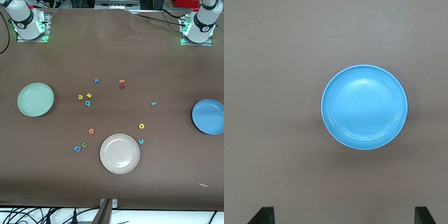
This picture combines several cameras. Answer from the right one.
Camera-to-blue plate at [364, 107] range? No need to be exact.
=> 56 cm
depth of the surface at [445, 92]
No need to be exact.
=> 53 cm
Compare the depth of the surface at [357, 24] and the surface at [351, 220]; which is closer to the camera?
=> the surface at [357, 24]
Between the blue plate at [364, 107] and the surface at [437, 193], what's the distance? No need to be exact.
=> 29 cm
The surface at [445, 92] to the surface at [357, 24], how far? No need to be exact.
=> 25 cm
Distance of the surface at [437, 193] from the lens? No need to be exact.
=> 58 cm
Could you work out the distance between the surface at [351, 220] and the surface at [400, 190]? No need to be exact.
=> 16 cm
